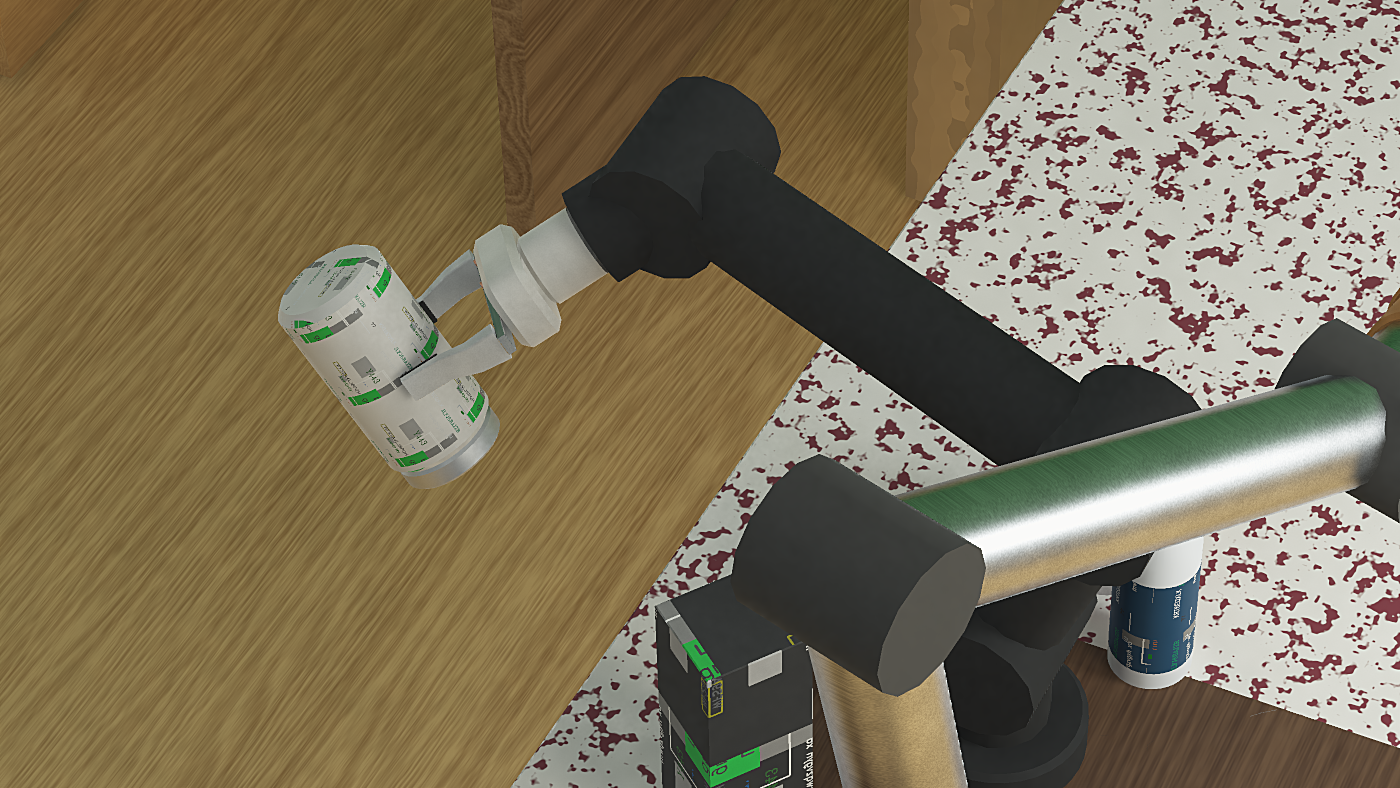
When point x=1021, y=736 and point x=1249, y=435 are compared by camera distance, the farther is point x=1021, y=736.
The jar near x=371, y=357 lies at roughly 2.8 m from the camera.
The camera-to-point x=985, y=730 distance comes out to 2.7 m.
